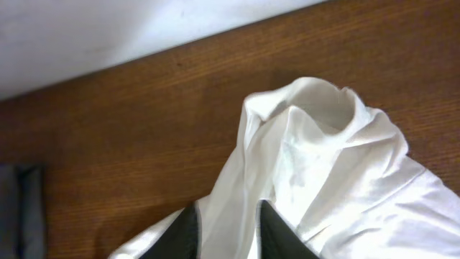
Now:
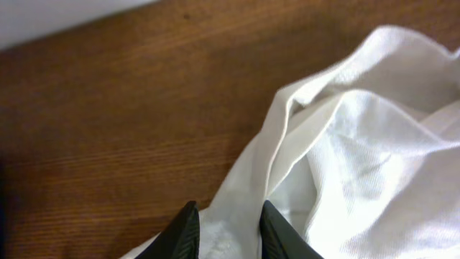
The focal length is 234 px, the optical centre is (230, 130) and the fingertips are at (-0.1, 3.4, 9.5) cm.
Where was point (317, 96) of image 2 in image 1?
[271, 114]
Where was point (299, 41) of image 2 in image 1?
[254, 82]
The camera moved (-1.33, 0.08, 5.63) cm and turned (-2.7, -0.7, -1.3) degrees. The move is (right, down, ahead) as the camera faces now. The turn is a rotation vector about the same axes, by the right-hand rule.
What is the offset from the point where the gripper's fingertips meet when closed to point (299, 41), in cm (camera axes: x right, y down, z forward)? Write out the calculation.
In image 1: (254, 82)
Lens distortion: small
Without the rotation = (254, 82) rotated by (2.7, 0.7, 1.3) degrees = (258, 71)
Parallax in x = 258 − 299 = -41 px
Pixels from centre = 258 − 230 = 28 px
Depth = (focal length × move right − pixels from centre × move ahead) / parallax = (234 × (-1.33) − 28 × 5.63) / (-41) = (-311.22 − 157.64) / (-41) = -468.86 / (-41) = 11.4 cm
Right of the camera = (x − centre x) × depth / focal length = (299 − 230) × 11.4 / 234 = 3.4 cm
Down from the camera = (y − centre y) × depth / focal length = (41 − 130) × 11.4 / 234 = -4.3 cm
Offset = (right, down, depth) − fingertips = (3.4, -4.3, 11.4) − (-0.1, 3.4, 9.5) = (3.5, -7.7, 1.9) cm
Would the fingertips close on that exact spot? no
